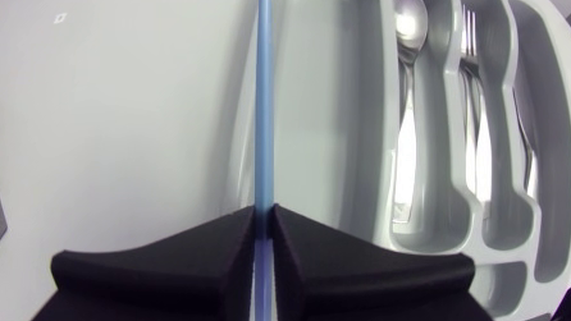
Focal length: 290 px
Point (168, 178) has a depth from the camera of 20.1 centimeters.
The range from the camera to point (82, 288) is 3.9 centimeters.
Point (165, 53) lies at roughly 22.5 centimeters from the camera.
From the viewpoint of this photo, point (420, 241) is 18.1 centimeters away.
